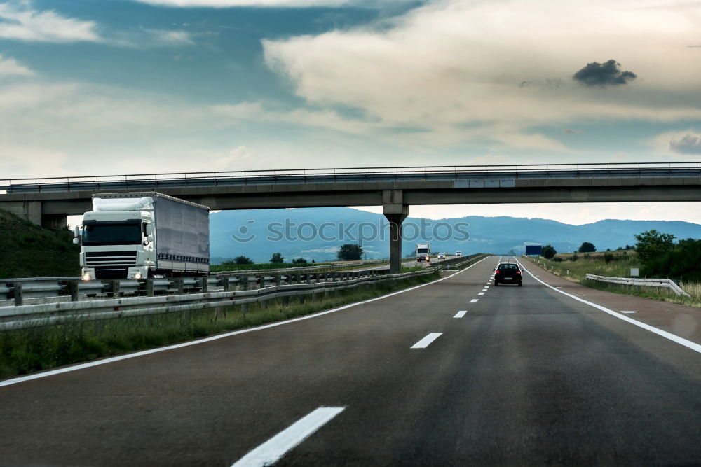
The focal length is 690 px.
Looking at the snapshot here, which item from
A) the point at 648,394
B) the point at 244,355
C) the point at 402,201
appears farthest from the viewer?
the point at 402,201

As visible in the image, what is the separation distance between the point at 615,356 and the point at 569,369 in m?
1.41

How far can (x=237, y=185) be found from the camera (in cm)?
4866

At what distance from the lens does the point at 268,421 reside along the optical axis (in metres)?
5.27

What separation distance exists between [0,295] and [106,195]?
32.2 ft

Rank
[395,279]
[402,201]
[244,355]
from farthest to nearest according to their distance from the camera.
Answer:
[402,201]
[395,279]
[244,355]

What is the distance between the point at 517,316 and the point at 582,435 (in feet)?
40.1

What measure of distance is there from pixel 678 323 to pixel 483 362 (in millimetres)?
7277

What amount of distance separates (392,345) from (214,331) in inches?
159

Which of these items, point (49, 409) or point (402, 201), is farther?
point (402, 201)

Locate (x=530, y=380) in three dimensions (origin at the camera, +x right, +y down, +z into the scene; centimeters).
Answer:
(184, 150, 709)

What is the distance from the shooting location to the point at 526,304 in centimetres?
2200

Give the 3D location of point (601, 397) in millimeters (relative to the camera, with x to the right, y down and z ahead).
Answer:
(2213, 1449, 6129)

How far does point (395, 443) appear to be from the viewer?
4.62 metres

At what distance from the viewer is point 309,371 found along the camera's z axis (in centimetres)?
780

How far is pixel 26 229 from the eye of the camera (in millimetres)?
49750

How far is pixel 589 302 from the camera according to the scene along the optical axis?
2297 centimetres

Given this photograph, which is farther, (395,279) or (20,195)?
(20,195)

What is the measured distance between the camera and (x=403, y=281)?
1523 inches

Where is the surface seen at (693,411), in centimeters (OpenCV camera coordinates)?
(270, 140, 547)

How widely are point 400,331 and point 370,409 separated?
7041 mm

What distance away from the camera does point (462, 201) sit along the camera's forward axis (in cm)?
4853

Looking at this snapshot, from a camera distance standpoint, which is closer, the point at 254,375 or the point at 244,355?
the point at 254,375
